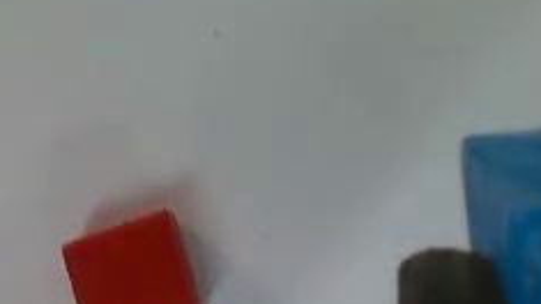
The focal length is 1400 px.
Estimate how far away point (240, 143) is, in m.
0.397
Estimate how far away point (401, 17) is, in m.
0.405
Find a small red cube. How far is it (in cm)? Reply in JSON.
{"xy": [130, 275], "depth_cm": 36.2}
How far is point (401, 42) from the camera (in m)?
0.403
